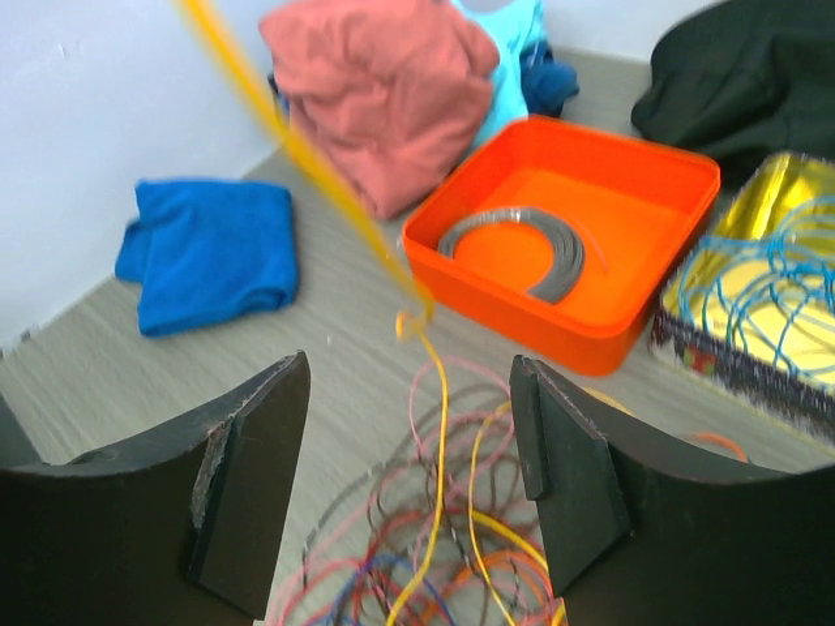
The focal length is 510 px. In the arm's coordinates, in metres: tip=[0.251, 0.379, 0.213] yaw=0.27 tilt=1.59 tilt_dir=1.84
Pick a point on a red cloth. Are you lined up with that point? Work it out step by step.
Red cloth: at (384, 78)
Going straight down, the gripper lands at: (482, 557)
Gap right in the image ≈ -0.047 m
Gap up in the image ≈ 0.360 m
Image right, in the arm's axes = (cos(yaw), sin(yaw)) = (cos(0.27), sin(0.27)) = (0.964, 0.267)
Image up, in the arm's axes = (-sin(yaw), cos(yaw)) = (-0.267, 0.964)
Move = gap right × image right + gap up × image up = -0.047 × (0.964, 0.267) + 0.360 × (-0.267, 0.964) = (-0.141, 0.334) m
Goal = tip + move = (0.251, 0.379) + (-0.141, 0.334) = (0.110, 0.713) m
Length of the move = √((-0.141)² + 0.334²) = 0.363 m
Lined up (within 0.02 m)? 0.363 ≥ 0.02, so no
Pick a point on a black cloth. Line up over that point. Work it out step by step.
Black cloth: at (740, 91)
Going straight down, the gripper lands at: (482, 557)
Gap right in the image ≈ 0.235 m
Gap up in the image ≈ 0.310 m
Image right, in the arm's axes = (cos(yaw), sin(yaw)) = (cos(0.27), sin(0.27)) = (0.964, 0.267)
Image up, in the arm's axes = (-sin(yaw), cos(yaw)) = (-0.267, 0.964)
Move = gap right × image right + gap up × image up = 0.235 × (0.964, 0.267) + 0.310 × (-0.267, 0.964) = (0.144, 0.362) m
Goal = tip + move = (0.251, 0.379) + (0.144, 0.362) = (0.395, 0.741) m
Length of the move = √(0.144² + 0.362²) = 0.390 m
Lined up before moving (within 0.02 m)? 0.390 ≥ 0.02, so no
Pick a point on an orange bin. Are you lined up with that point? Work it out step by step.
Orange bin: at (636, 198)
Going straight down, the gripper lands at: (482, 557)
Gap right in the image ≈ 0.155 m
Gap up in the image ≈ 0.282 m
Image right, in the arm's axes = (cos(yaw), sin(yaw)) = (cos(0.27), sin(0.27)) = (0.964, 0.267)
Image up, in the arm's axes = (-sin(yaw), cos(yaw)) = (-0.267, 0.964)
Move = gap right × image right + gap up × image up = 0.155 × (0.964, 0.267) + 0.282 × (-0.267, 0.964) = (0.074, 0.313) m
Goal = tip + move = (0.251, 0.379) + (0.074, 0.313) = (0.325, 0.692) m
Length of the move = √(0.074² + 0.313²) = 0.322 m
Lined up (within 0.02 m)? 0.322 ≥ 0.02, so no
